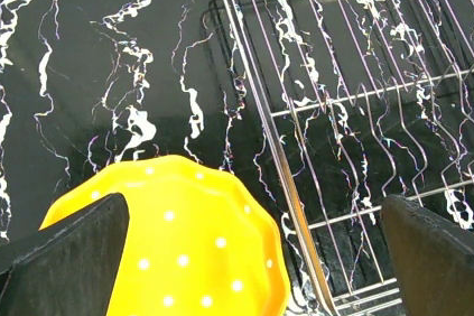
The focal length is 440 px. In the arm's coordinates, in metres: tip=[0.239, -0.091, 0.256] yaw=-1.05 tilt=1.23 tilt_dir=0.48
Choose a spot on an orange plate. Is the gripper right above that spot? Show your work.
Orange plate: pixel (191, 294)
Going straight down, the gripper lands at: (229, 267)
Gap right in the image ≈ -0.028 m
Gap up in the image ≈ -0.021 m
Image right, in the arm's axes = (cos(yaw), sin(yaw)) = (cos(-1.05), sin(-1.05)) = (0.498, -0.867)
Image up, in the arm's axes = (-sin(yaw), cos(yaw)) = (0.867, 0.498)
Move = gap right × image right + gap up × image up = -0.028 × (0.498, -0.867) + (-0.021) × (0.867, 0.498) = (-0.032, 0.014) m
New position = tip + move = (0.239, -0.091) + (-0.032, 0.014) = (0.207, -0.077) m
Length of the move = √((-0.032)² + 0.014²) = 0.035 m
Lined up (within 0.02 m)? 0.035 ≥ 0.02, so no
